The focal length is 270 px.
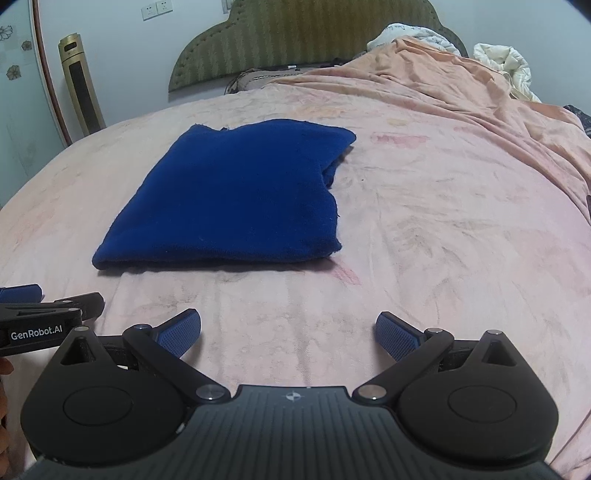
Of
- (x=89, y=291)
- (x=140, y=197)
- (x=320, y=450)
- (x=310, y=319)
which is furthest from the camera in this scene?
(x=140, y=197)

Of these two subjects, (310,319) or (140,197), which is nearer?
(310,319)

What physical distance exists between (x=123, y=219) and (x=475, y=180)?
36.8 centimetres

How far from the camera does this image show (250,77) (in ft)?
3.662

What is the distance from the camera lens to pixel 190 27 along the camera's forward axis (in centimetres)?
104.3

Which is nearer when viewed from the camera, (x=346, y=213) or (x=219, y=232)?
(x=219, y=232)

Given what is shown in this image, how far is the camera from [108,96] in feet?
3.704

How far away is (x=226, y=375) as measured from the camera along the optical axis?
13.9 cm

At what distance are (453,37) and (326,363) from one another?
231.2 cm

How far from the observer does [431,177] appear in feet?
0.858

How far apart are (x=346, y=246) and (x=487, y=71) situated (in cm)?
67.2

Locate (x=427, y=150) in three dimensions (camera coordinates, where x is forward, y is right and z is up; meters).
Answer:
(0.304, 0.171, 0.123)

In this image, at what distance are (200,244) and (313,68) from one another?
147.4 cm

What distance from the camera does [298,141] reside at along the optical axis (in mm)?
295

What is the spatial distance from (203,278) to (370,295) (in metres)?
0.117

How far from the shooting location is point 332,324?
0.157m

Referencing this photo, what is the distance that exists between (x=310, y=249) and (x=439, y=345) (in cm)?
11.6

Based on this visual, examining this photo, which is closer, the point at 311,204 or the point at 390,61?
the point at 311,204

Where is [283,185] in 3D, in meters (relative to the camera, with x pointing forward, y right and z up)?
(0.235, -0.008, 0.054)

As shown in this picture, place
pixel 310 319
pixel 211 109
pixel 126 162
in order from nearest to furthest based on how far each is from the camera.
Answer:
pixel 310 319
pixel 126 162
pixel 211 109

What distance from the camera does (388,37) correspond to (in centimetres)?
65.2

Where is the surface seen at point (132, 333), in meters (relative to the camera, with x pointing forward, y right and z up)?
(0.079, -0.055, -0.030)

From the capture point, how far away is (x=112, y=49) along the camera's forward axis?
0.960 meters
